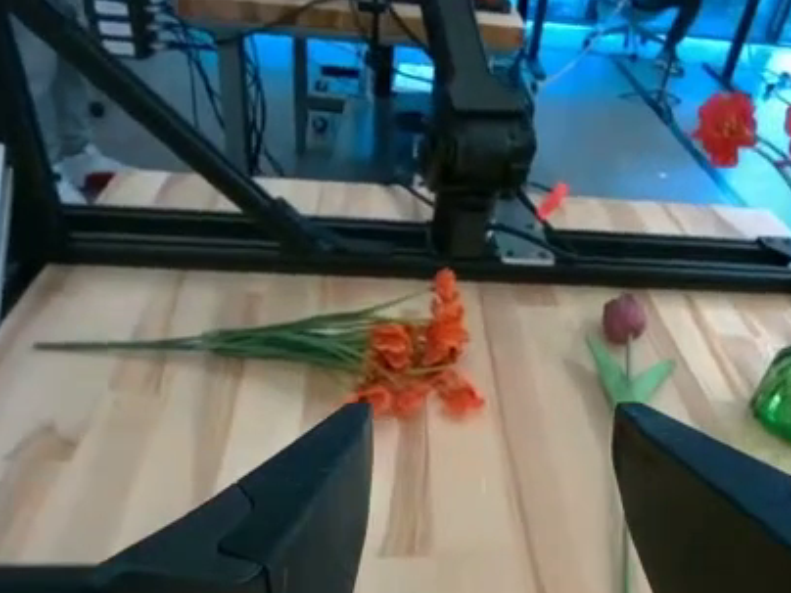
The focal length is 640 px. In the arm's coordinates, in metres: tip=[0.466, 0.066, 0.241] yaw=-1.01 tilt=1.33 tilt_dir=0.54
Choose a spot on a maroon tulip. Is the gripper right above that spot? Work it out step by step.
Maroon tulip: pixel (623, 321)
Where the gripper would land: below the image
Gap right in the image ≈ 0.150 m
Gap up in the image ≈ 0.350 m
Image right, in the arm's axes = (cos(yaw), sin(yaw)) = (cos(-1.01), sin(-1.01)) = (0.532, -0.847)
Image up, in the arm's axes = (-sin(yaw), cos(yaw)) = (0.847, 0.532)
Move = gap right × image right + gap up × image up = 0.150 × (0.532, -0.847) + 0.350 × (0.847, 0.532) = (0.376, 0.059) m
New position = tip + move = (0.466, 0.066) + (0.376, 0.059) = (0.842, 0.125) m
Distance to move = √(0.376² + 0.059²) = 0.381 m
Lined up (within 0.02 m)? 0.381 ≥ 0.02, so no
